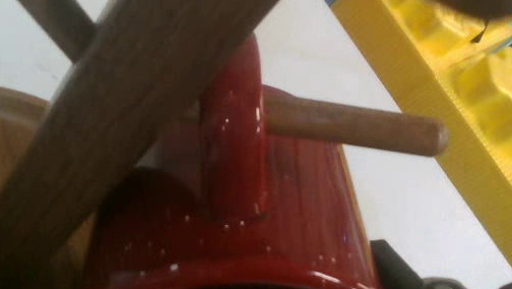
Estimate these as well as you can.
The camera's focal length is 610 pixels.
How long would the peg be if I held it up to a ruler (centimetres)? Spell it out.
Four centimetres
